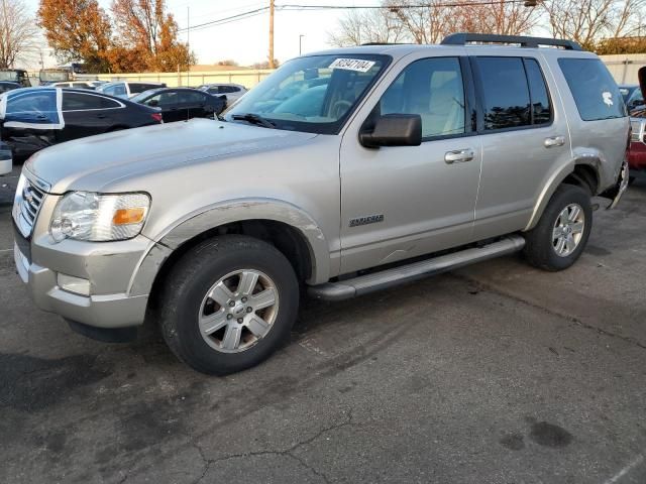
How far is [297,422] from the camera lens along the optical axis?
112 inches

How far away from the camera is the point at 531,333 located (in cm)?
390

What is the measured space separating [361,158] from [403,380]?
1351mm

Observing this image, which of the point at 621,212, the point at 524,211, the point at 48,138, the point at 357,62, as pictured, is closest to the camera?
the point at 357,62

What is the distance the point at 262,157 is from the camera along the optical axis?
3.11 meters

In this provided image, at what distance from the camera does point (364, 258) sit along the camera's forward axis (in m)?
3.66

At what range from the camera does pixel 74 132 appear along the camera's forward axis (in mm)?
9867

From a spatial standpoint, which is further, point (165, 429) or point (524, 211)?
point (524, 211)

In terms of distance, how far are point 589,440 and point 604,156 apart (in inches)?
128

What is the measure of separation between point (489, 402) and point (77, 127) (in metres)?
9.11

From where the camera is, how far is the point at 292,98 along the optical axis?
399cm

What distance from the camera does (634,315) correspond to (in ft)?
14.0

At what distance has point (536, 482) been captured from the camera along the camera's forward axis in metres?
2.43

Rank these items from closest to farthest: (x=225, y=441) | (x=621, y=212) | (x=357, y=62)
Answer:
1. (x=225, y=441)
2. (x=357, y=62)
3. (x=621, y=212)

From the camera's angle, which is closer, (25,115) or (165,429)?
(165,429)

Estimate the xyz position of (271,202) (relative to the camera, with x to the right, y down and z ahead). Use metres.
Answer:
(-0.29, -0.22, 3.10)

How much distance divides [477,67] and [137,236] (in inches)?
111

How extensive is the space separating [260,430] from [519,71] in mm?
3439

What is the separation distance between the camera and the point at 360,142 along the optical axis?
345cm

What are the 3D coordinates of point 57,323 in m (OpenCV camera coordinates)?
(-1.85, 0.57, 3.90)

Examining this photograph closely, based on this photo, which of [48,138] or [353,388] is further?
[48,138]

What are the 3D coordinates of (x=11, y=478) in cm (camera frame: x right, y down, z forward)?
(-134, 102, 240)

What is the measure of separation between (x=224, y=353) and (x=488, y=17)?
111 ft
